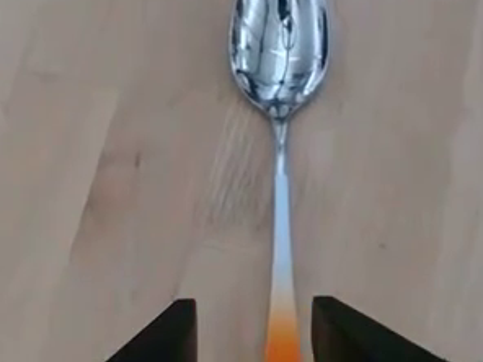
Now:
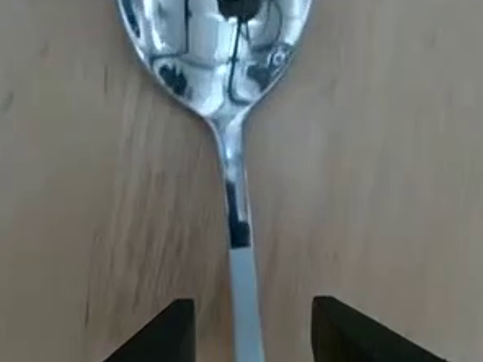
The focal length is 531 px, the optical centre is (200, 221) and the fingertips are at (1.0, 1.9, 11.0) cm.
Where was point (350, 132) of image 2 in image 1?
[350, 132]
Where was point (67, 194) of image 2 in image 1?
[193, 149]
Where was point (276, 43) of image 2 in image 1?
[306, 72]
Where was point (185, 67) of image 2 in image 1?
[256, 83]
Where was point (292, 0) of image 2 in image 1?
[314, 46]
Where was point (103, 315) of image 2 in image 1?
[204, 214]
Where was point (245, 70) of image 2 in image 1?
[288, 88]
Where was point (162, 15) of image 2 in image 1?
[248, 49]
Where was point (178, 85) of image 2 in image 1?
[251, 92]
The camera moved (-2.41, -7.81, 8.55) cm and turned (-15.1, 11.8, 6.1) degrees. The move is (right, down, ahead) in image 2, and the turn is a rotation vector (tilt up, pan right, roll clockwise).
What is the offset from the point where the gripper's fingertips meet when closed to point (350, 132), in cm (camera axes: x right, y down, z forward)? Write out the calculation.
Same point in image 1: (350, 132)
Lens distortion: small
Corrected for the turn = (350, 132) rotated by (15.1, -11.8, -6.1) degrees = (226, -27)
Disparity in y = -27 - 132 = -159 px
Pixels from centre = -27 - 221 = -248 px
Depth = (focal length * move down - pixels from centre * move ahead) / disparity = (531 * (-7.81) - (-248) * 8.55) / (-159) = (-4147.11 - (-2120.4)) / (-159) = -2026.71 / (-159) = 12.7 cm
Right of the camera = (x - centre x) * depth / focal length = (350 - 200) * 12.7 / 531 = 3.6 cm
Down from the camera = (y - centre y) * depth / focal length = (132 - 221) * 12.7 / 531 = -2.1 cm
From the fingertips = (right, down, depth) - fingertips = (3.6, -2.1, 12.7) - (1.0, 1.9, 11.0) = (2.6, -4.0, 1.7) cm
Between the fingers? no
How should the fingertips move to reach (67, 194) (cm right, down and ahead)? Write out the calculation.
Same point in image 1: (193, 149)
Lens distortion: small
Corrected for the turn = (193, 149) rotated by (15.1, -11.8, -6.1) degrees = (60, 1)
Disparity in y = 1 - 194 = -193 px
Pixels from centre = 1 - 221 = -220 px
Depth = (focal length * move down - pixels from centre * move ahead) / disparity = (531 * (-7.81) - (-220) * 8.55) / (-193) = (-4147.11 - (-1881)) / (-193) = -2266.11 / (-193) = 11.7 cm
Right of the camera = (x - centre x) * depth / focal length = (67 - 200) * 11.7 / 531 = -2.9 cm
Down from the camera = (y - centre y) * depth / focal length = (194 - 221) * 11.7 / 531 = -0.6 cm
From the fingertips = (right, down, depth) - fingertips = (-2.9, -0.6, 11.7) - (1.0, 1.9, 11.0) = (-3.9, -2.5, 0.7) cm
Between the fingers? no
